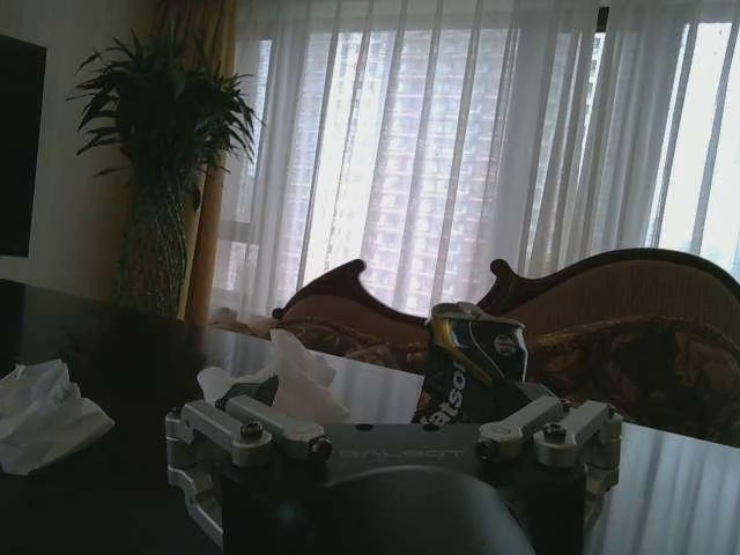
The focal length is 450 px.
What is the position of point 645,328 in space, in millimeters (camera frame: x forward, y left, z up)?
(1221, -761, -131)

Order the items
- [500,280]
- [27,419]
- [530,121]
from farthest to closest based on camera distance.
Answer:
[530,121]
[500,280]
[27,419]

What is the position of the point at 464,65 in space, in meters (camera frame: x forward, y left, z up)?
(2.204, -0.483, 1.055)

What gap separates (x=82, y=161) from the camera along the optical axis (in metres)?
2.384

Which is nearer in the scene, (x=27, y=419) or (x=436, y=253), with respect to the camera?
(x=27, y=419)

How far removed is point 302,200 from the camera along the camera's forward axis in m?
2.491

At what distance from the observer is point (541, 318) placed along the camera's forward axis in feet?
4.928

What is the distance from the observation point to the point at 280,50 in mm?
2544

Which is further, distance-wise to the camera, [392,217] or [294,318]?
[392,217]

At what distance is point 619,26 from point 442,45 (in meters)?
0.788

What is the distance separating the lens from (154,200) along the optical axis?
1.968 m

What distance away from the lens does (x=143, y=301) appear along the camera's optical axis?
2.046 m

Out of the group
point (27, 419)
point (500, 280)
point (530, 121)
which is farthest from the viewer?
point (530, 121)

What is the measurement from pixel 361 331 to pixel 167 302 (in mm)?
949

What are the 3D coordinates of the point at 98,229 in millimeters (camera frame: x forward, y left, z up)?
(2548, 1512, 290)

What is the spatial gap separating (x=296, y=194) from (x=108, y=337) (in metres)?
2.112

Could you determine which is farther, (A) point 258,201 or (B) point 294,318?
(A) point 258,201

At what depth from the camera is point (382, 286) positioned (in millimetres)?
2338

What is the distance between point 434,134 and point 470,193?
1.154 feet

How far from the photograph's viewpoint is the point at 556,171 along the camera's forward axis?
207.6cm

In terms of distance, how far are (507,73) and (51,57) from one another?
7.170ft

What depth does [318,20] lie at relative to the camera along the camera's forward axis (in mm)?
2460

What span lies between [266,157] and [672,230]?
2.047m
